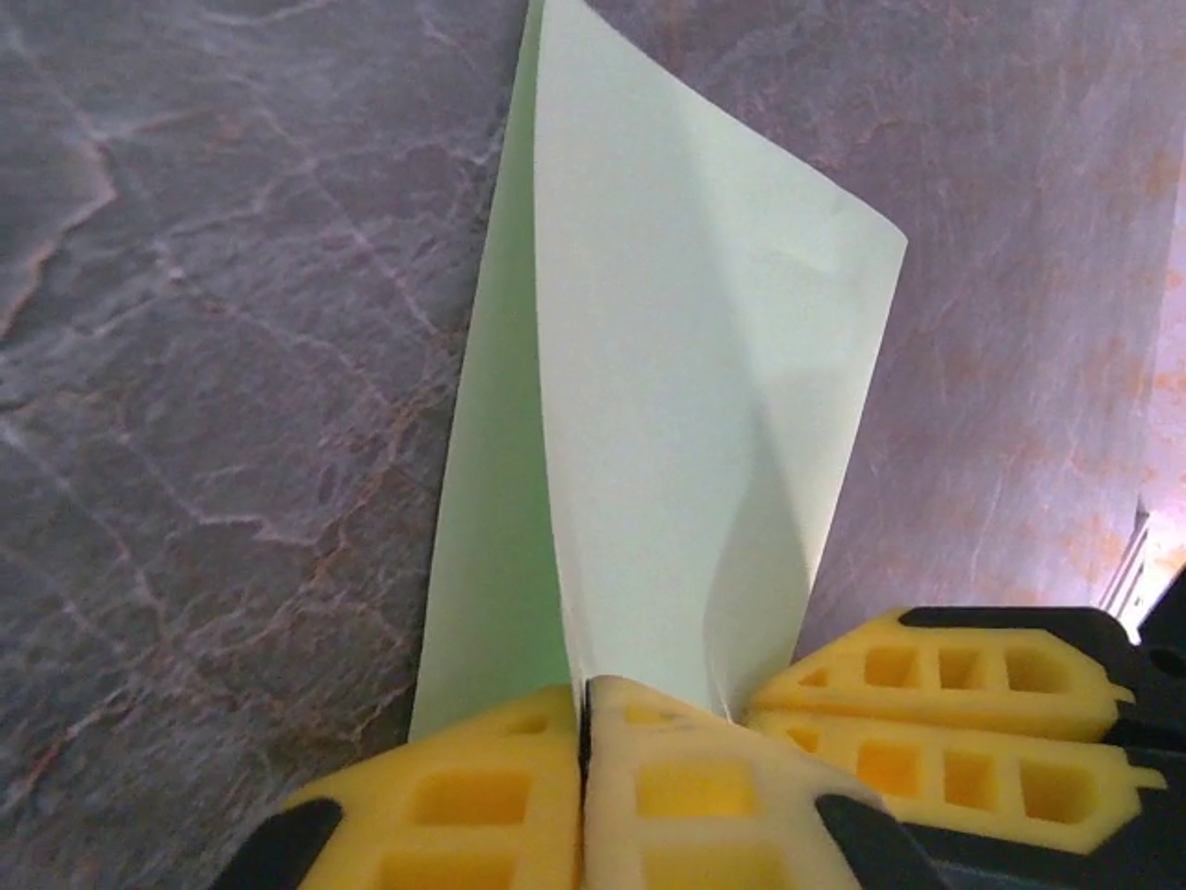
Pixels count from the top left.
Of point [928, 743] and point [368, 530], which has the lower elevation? Point [368, 530].
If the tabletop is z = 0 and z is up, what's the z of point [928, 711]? Approximately 3.3 centimetres.
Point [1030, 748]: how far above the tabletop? Approximately 5.0 centimetres.
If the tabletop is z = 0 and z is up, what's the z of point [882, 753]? Approximately 3.0 centimetres.
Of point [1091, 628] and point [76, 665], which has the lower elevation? Point [76, 665].
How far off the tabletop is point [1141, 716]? Approximately 6.2 centimetres.
